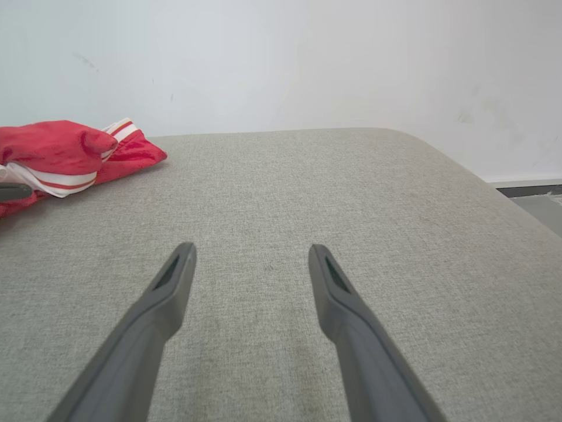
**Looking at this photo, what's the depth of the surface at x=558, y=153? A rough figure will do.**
35 inches

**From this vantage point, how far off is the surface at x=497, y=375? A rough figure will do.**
6 inches

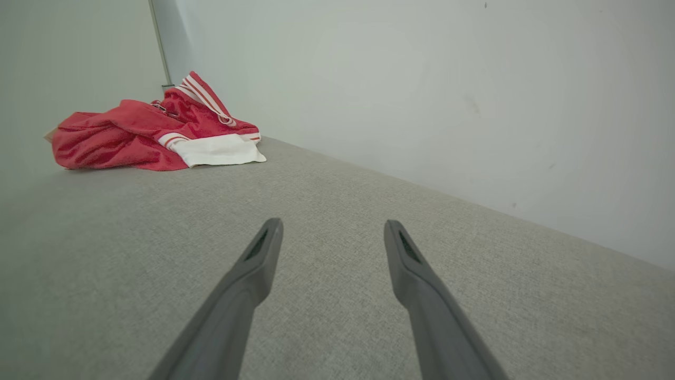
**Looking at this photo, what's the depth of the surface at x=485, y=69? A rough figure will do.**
17 inches

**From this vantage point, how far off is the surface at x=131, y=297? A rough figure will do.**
7 inches

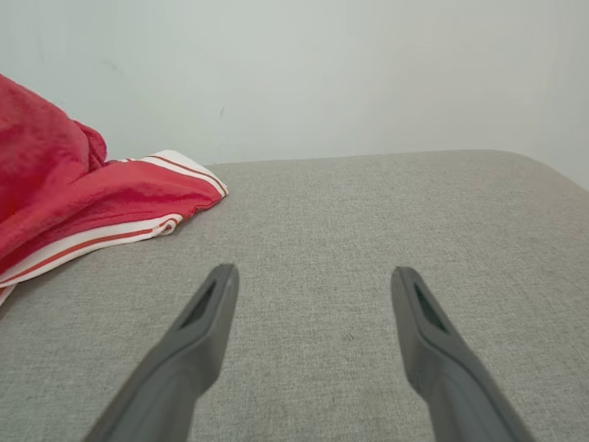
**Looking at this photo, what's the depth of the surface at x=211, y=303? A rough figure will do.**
4 inches

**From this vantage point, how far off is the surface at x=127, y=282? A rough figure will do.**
10 inches

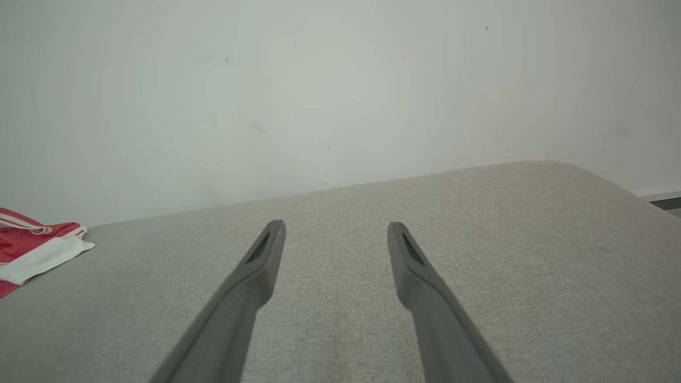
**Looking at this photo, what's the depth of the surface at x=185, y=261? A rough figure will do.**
12 inches

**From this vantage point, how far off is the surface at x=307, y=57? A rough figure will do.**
22 inches

